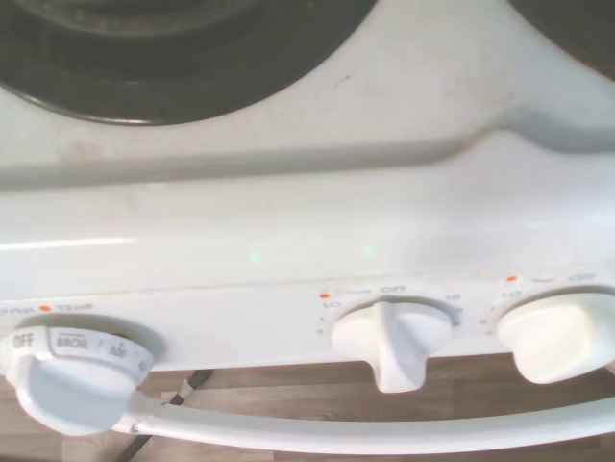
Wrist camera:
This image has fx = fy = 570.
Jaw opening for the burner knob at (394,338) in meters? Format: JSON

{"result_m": 0.043}

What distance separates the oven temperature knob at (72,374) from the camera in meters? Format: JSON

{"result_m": 0.223}

